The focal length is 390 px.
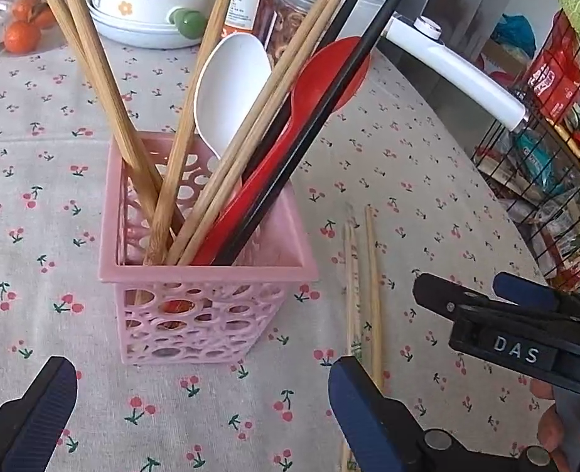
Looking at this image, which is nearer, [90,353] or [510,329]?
[510,329]

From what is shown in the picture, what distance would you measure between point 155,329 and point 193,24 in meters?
0.296

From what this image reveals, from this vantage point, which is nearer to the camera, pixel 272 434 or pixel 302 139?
pixel 302 139

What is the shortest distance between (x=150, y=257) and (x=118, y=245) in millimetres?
35

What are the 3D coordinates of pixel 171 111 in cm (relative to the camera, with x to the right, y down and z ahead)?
(-10.3, -11.4, 32.4)

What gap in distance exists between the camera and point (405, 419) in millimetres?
83

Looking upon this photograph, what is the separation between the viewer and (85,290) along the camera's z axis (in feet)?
0.661

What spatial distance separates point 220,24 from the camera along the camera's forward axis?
152 mm

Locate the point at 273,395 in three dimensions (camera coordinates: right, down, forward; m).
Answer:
(-0.007, 0.090, 0.207)

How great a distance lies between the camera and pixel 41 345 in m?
0.172

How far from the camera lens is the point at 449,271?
1.072 feet

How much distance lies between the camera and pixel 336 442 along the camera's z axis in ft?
0.662

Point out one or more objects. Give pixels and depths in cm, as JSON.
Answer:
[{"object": "pink perforated basket", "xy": [211, 276], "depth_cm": 12.6}, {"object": "cherry-print tablecloth", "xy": [192, 465], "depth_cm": 16.7}, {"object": "red spoon", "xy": [317, 88], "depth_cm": 15.6}, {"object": "white spoon", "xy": [230, 88], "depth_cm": 15.1}]

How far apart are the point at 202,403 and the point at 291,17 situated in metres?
0.347

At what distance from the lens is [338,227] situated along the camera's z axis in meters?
0.308

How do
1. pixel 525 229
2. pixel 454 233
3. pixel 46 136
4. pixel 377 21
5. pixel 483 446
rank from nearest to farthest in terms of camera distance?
pixel 377 21, pixel 483 446, pixel 46 136, pixel 454 233, pixel 525 229

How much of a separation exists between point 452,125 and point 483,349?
1416 mm

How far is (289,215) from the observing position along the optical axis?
0.155 metres
